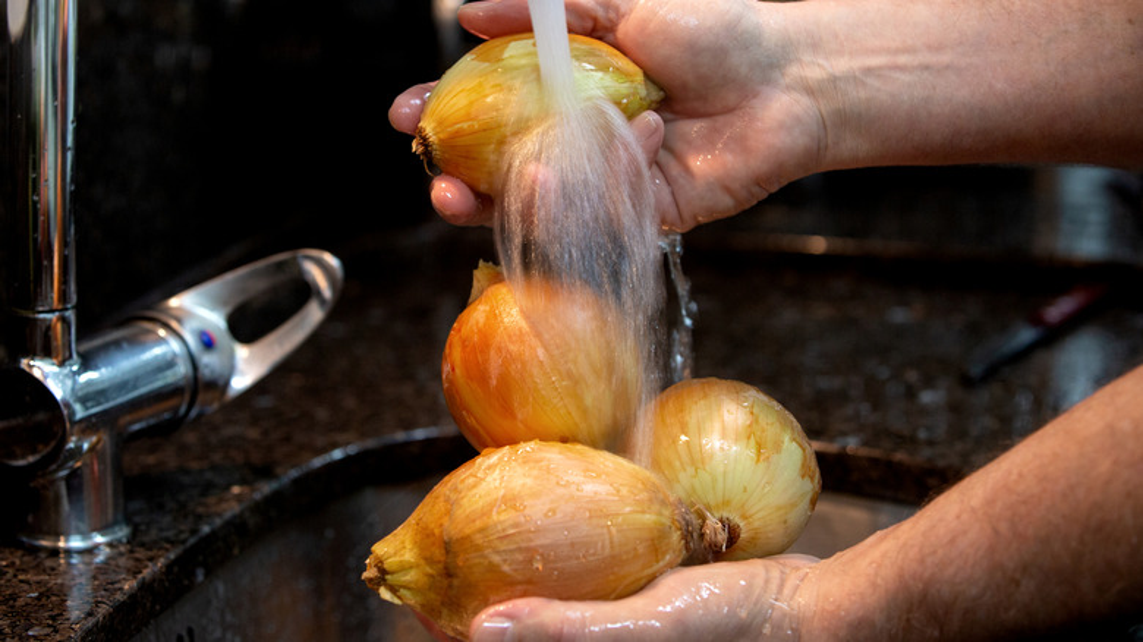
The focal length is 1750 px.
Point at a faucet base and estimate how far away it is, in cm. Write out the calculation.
Pixel: (78, 540)
Edge pixels: (21, 543), (129, 535)
Size in the image = √((129 - 21)² + (543 - 535)²) = 108 px
True size ≈ 4.9 cm
Distance = focal length × true size / size in the image = 1750 × 4.9 / 108 = 79.4 cm
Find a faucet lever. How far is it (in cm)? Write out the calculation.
Pixel: (230, 296)
Edge pixels: (194, 359), (336, 257)
Size in the image = √((336 - 194)² + (359 - 257)²) = 175 px
True size ≈ 8.4 cm
Distance = focal length × true size / size in the image = 1750 × 8.4 / 175 = 84.0 cm
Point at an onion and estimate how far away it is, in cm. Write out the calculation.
Pixel: (513, 101)
Edge pixels: (413, 142), (627, 60)
Size in the image = √((627 - 413)² + (142 - 60)²) = 229 px
True size ≈ 9.1 cm
Distance = focal length × true size / size in the image = 1750 × 9.1 / 229 = 69.5 cm
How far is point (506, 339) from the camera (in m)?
0.677
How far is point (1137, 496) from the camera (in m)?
0.607
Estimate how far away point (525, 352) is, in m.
0.674
